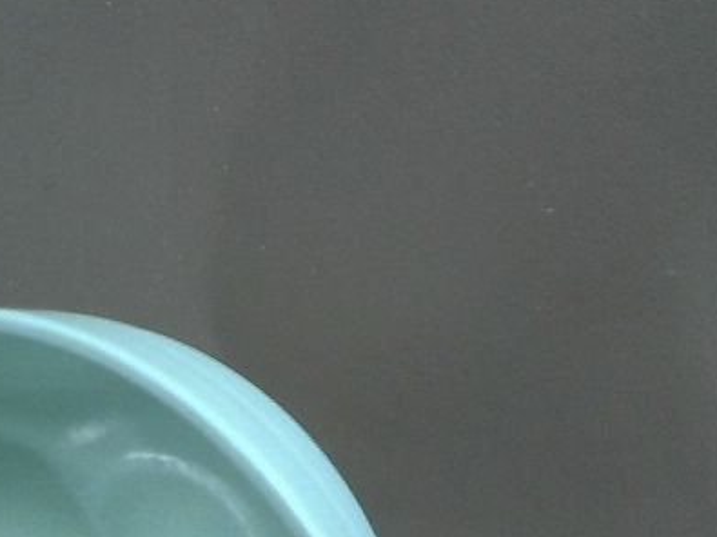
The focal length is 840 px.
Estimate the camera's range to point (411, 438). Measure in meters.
0.219 meters.
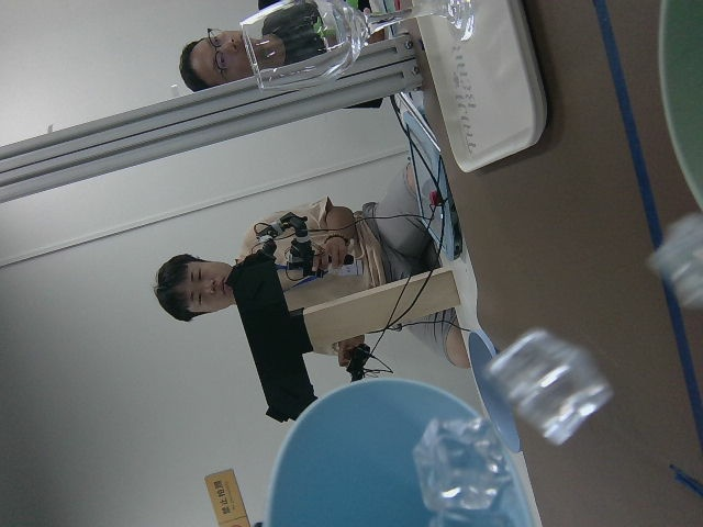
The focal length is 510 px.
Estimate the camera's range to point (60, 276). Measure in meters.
2.557 meters.
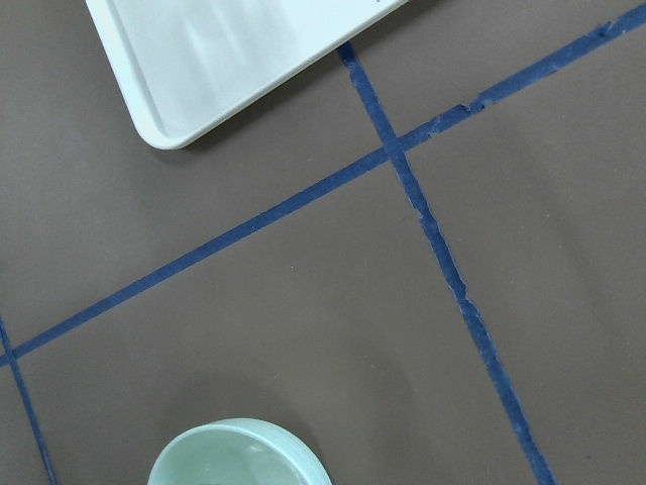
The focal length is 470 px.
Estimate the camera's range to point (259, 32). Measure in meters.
0.328 meters.
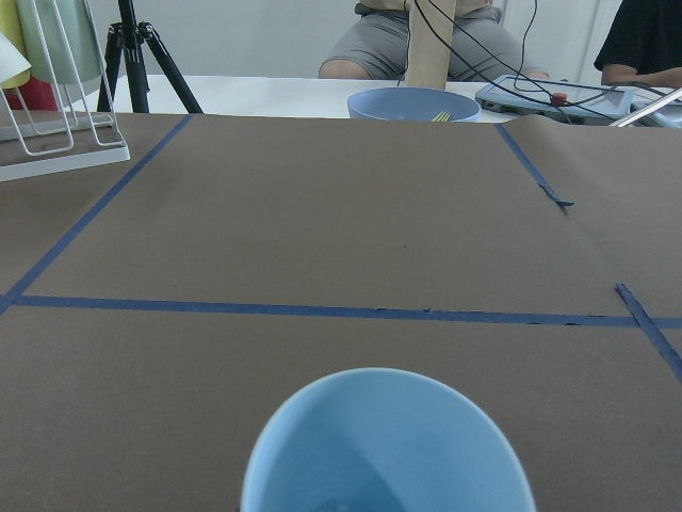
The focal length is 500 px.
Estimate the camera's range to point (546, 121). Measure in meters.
0.633 meters.
